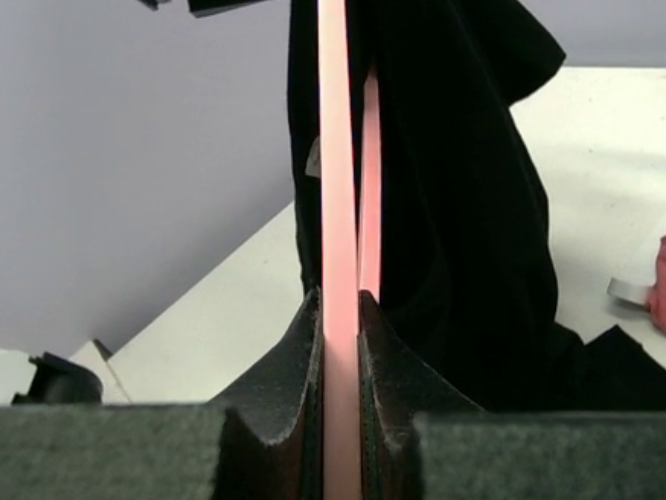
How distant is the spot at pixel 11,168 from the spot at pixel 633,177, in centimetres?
69.4 cm
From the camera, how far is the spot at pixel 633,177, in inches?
22.8 in
